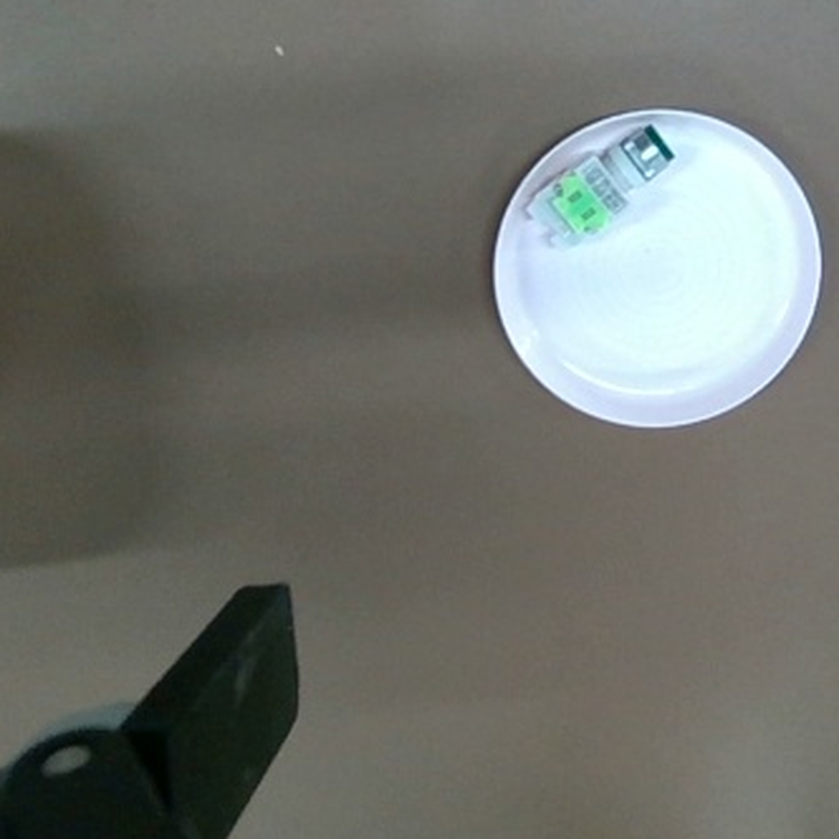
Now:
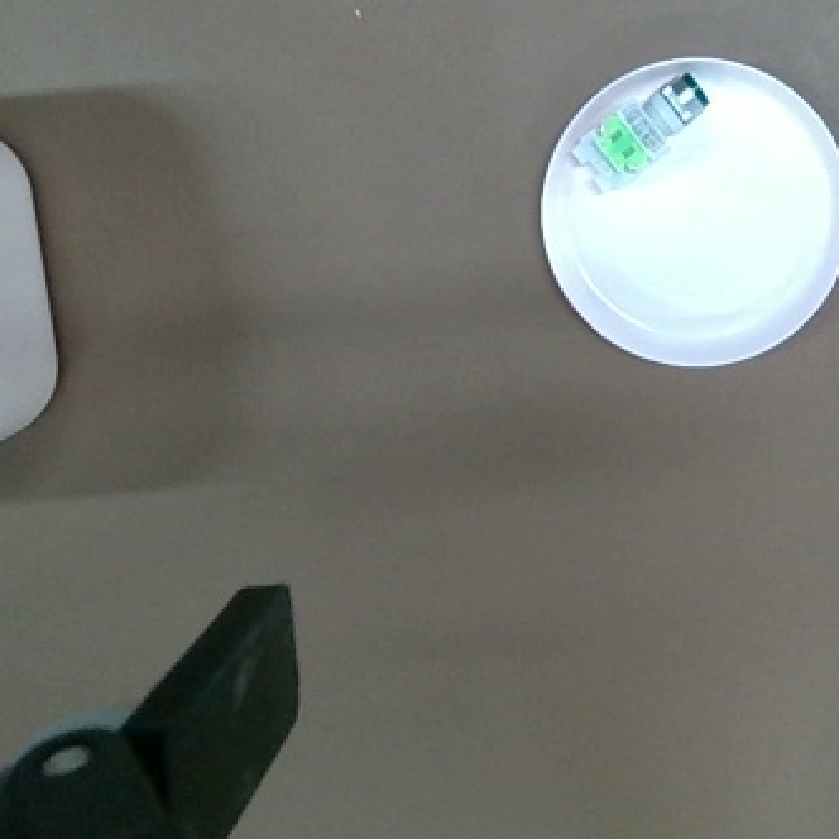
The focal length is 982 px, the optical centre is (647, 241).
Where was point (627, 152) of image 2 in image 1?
[587, 214]
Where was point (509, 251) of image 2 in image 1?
[457, 307]
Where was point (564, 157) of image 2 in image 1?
[518, 214]
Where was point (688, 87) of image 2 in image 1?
[652, 142]
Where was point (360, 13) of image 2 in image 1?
[281, 50]
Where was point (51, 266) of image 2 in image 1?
out of view
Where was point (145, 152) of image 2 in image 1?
[36, 204]
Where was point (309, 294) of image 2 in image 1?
[237, 355]
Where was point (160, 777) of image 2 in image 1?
on the gripper
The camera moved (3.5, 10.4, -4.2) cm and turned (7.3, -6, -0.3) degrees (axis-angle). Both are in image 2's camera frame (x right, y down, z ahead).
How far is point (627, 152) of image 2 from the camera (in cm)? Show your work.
Match in image 1: (587, 214)
Lens distortion: small
Corrected for the turn = (587, 214) rotated by (-7.3, 6, 0.3) degrees = (690, 339)
Disparity in y = 339 - 152 = 187 px
Pixels from centre = 339 - 241 = 98 px
Depth = (focal length * move down - pixels from centre * move ahead) / disparity = (982 * 10.4 - 98 * (-4.2)) / 187 = (10212.8 - (-411.6)) / 187 = 10624.4 / 187 = 56.8 cm
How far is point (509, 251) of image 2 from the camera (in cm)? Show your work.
Match in image 1: (457, 307)
Lens distortion: small
Corrected for the turn = (457, 307) rotated by (-7.3, 6, 0.3) degrees = (559, 432)
Disparity in y = 432 - 251 = 181 px
Pixels from centre = 432 - 241 = 191 px
Depth = (focal length * move down - pixels from centre * move ahead) / disparity = (982 * 10.4 - 191 * (-4.2)) / 181 = (10212.8 - (-802.2)) / 181 = 11015 / 181 = 60.9 cm
